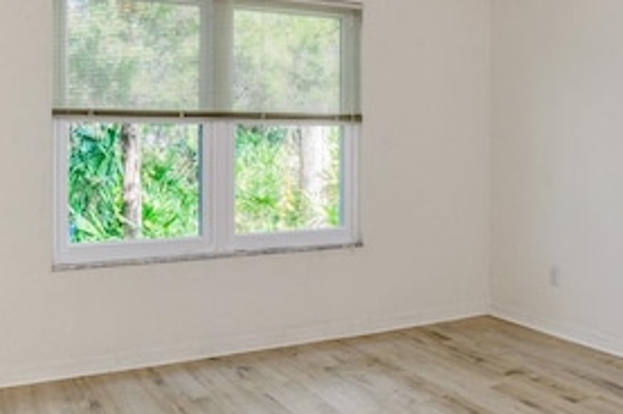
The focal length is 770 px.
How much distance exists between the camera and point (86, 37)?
4.03 meters

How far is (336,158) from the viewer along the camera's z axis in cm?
473

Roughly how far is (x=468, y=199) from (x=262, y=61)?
1.65 metres

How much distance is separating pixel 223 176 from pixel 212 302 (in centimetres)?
69

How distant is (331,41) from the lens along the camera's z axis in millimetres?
4604

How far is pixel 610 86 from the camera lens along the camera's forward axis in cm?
405

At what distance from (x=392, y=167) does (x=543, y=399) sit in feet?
5.90

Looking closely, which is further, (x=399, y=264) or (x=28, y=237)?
(x=399, y=264)

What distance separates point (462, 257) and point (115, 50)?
8.16 feet

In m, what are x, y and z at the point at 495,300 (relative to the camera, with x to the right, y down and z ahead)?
(1.24, 0.63, 5.09)

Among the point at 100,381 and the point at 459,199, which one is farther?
the point at 459,199

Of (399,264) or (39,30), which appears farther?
(399,264)

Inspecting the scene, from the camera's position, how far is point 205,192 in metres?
4.36

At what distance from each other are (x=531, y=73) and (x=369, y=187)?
1249 mm

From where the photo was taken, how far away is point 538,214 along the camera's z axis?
4.66 metres

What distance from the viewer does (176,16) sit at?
4.18 metres

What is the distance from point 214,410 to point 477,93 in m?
2.66

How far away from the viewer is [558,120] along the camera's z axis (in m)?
4.44

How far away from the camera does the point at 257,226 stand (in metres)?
4.52

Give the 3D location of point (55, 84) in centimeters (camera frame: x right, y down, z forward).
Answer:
(-123, -61, 397)

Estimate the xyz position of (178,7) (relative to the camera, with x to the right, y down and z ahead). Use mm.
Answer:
(-694, -1070, 4188)
